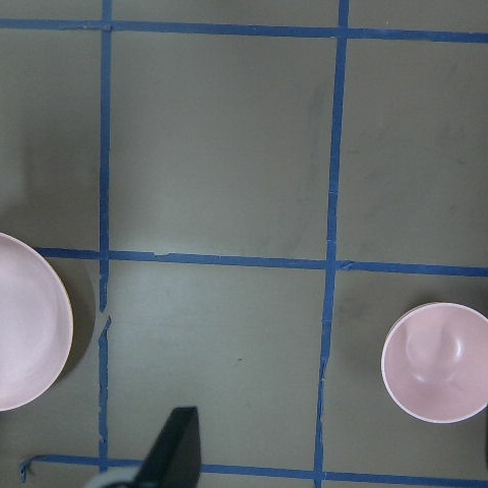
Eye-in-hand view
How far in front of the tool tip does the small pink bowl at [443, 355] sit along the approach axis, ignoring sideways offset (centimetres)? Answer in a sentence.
The remaining forward travel before the fingers are even with the small pink bowl at [443, 355] is 34.1 cm.

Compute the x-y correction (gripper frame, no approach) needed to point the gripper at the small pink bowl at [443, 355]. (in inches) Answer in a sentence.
To center the small pink bowl at [443, 355] on the tool axis, the gripper moves 5.3 in right and 3.8 in down.

